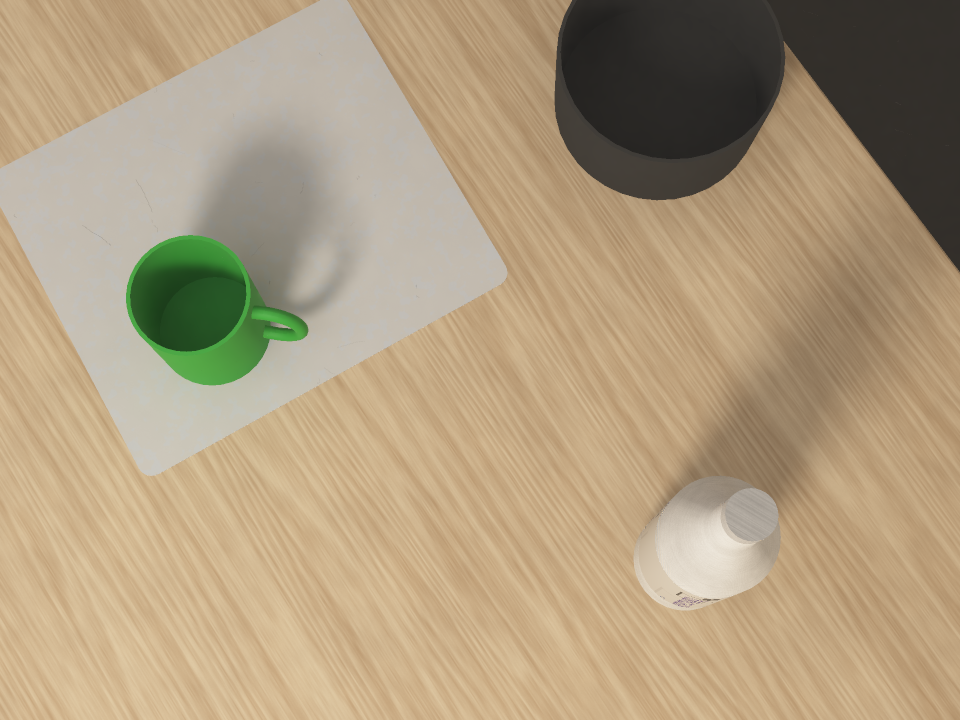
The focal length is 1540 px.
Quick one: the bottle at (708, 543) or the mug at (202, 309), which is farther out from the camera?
The mug.
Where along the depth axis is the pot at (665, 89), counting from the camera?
123.7 centimeters.
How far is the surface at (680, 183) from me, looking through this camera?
118.0 centimeters.
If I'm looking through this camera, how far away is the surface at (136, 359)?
119.4 centimeters.
